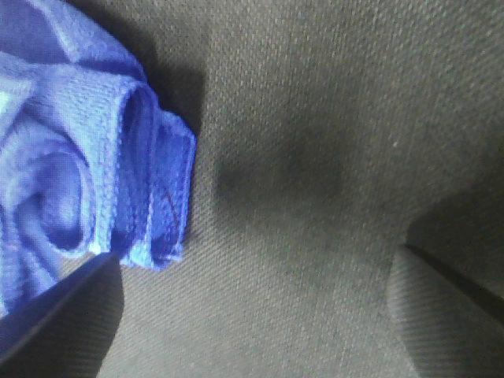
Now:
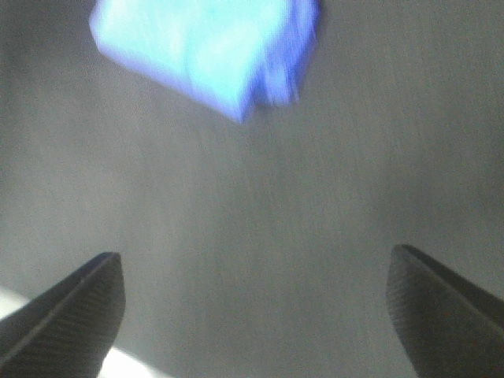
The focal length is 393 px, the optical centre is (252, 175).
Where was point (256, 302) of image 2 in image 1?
out of view
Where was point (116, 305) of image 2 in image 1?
on the gripper
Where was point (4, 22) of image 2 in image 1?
out of view
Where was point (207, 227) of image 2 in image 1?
out of view
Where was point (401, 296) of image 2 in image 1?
on the gripper
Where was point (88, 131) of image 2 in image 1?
out of view
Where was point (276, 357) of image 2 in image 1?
out of view
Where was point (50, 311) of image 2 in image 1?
on the gripper
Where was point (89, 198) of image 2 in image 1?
out of view
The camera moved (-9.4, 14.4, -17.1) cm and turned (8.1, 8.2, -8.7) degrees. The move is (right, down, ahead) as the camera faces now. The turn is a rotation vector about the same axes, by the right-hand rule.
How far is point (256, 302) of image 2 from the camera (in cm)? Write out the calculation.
In image 1: out of view, so can't triangulate
Depth by eye ~ 35.5 cm
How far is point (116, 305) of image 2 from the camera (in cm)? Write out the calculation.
In image 1: it moves with the camera, so can't triangulate
Depth by eye ~ 11.4 cm
